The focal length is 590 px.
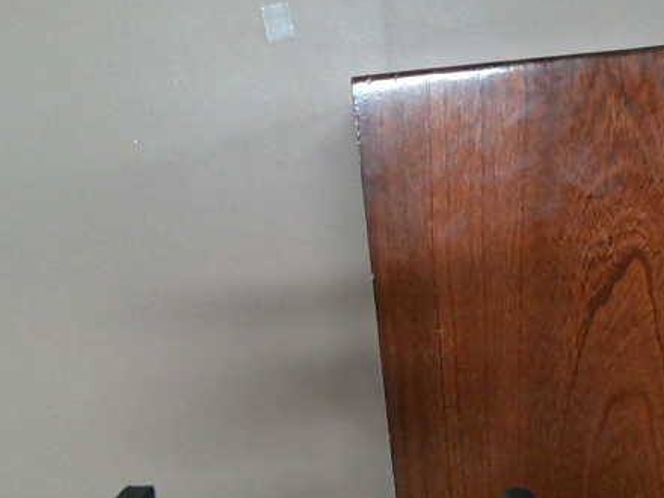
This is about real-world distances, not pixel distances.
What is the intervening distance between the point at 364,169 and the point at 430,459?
0.19 meters

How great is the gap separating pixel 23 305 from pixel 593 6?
0.60 meters

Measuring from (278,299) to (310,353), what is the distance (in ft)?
0.20

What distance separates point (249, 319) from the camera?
571 mm

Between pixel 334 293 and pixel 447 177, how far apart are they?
0.826 feet

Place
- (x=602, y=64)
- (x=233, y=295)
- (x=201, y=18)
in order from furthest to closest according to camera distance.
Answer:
(x=233, y=295) → (x=201, y=18) → (x=602, y=64)

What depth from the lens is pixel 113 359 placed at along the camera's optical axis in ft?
1.91

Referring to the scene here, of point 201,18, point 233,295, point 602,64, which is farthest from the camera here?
point 233,295

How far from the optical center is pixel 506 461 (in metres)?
0.36

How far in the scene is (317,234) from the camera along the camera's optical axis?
0.55m

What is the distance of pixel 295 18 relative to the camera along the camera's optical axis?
0.52 m

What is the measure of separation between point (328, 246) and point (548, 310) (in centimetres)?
25.3

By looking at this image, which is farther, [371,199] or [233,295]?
[233,295]

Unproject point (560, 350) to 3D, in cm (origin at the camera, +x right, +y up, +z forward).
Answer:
(14.1, -6.3, 34.9)

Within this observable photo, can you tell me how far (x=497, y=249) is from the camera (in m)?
0.34

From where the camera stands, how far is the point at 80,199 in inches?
21.97

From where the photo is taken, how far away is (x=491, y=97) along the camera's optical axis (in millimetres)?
326

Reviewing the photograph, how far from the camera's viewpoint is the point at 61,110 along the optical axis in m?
0.55

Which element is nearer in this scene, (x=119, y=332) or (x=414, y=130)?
(x=414, y=130)

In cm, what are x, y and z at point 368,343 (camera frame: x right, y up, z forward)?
(3.7, -9.3, 57.0)

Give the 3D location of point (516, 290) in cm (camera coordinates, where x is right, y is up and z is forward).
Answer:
(11.1, -2.5, 34.4)

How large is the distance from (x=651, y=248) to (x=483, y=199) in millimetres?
105

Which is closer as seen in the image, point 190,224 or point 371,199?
point 371,199
